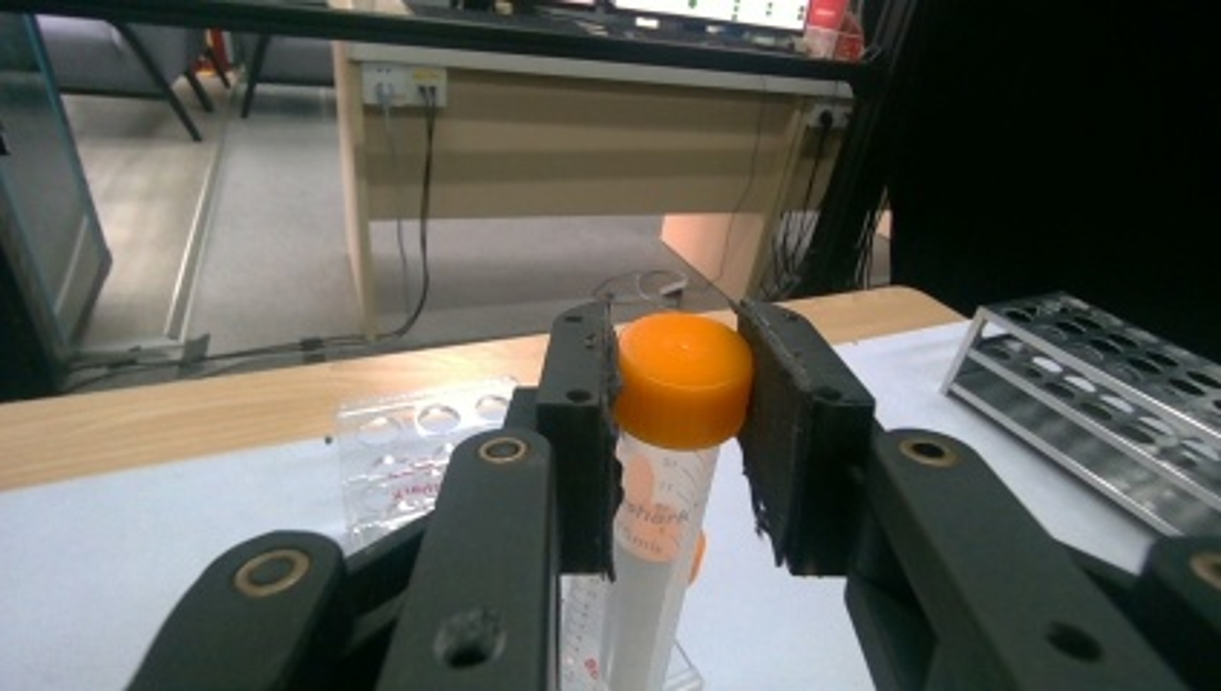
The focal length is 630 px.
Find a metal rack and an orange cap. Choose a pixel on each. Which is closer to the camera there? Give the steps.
Metal rack: pixel (1095, 390), depth ≈ 40.6 cm
Orange cap: pixel (683, 355), depth ≈ 10.4 cm
Depths: 10.4 < 40.6
Closer to the camera: orange cap
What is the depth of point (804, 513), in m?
0.08
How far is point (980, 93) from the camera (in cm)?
120.8
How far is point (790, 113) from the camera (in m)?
1.68
